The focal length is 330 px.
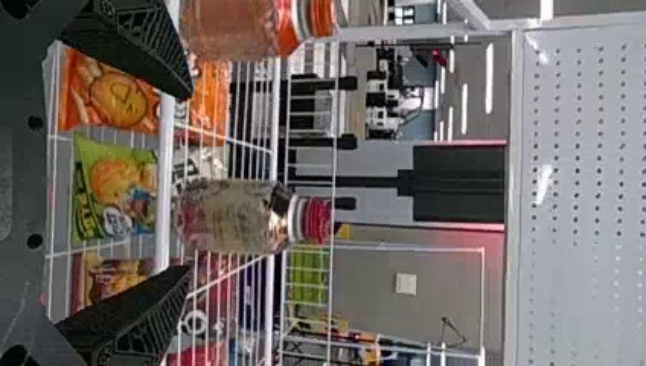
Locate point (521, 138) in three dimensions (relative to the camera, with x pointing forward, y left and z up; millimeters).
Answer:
(440, -267, 59)

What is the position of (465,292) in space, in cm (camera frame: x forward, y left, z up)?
(193.4, -83.8, -65.0)

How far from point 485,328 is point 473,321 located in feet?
0.312

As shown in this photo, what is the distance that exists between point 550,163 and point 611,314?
0.670 ft

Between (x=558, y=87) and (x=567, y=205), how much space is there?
6.15 inches

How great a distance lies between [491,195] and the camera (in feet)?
4.288

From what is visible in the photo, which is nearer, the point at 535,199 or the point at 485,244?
the point at 535,199

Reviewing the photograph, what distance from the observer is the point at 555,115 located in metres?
0.432

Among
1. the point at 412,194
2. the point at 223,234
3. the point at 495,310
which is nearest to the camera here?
the point at 223,234

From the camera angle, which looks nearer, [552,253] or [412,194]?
[552,253]

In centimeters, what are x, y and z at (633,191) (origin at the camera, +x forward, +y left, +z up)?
(41.3, -39.2, -1.2)

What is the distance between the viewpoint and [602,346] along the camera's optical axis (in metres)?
0.414

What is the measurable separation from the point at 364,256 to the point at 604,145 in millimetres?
1793

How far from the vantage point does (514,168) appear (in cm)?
44.2

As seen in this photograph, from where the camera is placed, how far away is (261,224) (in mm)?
264

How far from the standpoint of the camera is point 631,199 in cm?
41.4

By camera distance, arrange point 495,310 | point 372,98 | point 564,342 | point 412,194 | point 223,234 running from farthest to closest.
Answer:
point 372,98 > point 495,310 > point 412,194 > point 564,342 > point 223,234

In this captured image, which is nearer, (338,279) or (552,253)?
(552,253)

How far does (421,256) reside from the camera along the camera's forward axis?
79.67 inches

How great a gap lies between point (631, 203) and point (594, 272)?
3.85 inches

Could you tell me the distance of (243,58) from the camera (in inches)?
11.93

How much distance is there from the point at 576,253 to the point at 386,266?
5.639ft

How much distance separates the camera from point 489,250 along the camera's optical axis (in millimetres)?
1918
